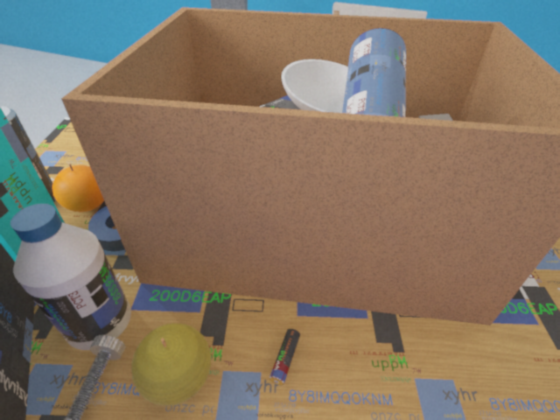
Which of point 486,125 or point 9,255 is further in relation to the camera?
point 9,255

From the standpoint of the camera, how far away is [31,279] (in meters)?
0.275

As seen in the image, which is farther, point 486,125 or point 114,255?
point 114,255

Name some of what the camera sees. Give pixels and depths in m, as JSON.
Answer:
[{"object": "bolt", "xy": [104, 354], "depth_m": 0.322}, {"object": "battery", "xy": [284, 357], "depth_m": 0.327}, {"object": "bottle", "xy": [68, 276], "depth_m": 0.281}]

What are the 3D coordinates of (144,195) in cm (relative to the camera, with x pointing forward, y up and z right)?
(30.9, 1.3, -11.7)

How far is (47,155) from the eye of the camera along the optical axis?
0.589 m

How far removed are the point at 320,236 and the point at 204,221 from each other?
4.14 inches

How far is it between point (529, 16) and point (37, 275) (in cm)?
260.4

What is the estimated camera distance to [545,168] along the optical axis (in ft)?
0.790

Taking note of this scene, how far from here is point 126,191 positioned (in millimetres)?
308

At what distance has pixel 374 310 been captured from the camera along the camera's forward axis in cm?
37.8

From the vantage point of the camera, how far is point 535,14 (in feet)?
6.507

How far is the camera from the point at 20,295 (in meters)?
0.354

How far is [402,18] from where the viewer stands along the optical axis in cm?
41.7

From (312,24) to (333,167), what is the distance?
255 mm

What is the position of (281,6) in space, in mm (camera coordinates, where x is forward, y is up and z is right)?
(2451, 1401, 9)

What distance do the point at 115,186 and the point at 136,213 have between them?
0.031 m

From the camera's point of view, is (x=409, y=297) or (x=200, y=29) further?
(x=200, y=29)
